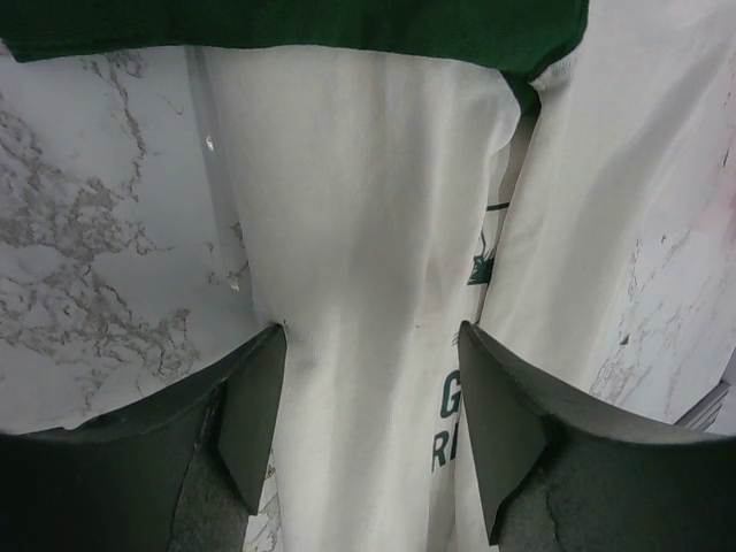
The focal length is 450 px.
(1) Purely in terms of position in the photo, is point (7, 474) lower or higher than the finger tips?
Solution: lower
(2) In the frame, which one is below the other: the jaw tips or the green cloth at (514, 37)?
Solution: the jaw tips
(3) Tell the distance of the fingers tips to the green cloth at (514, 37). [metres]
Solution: 0.101 metres
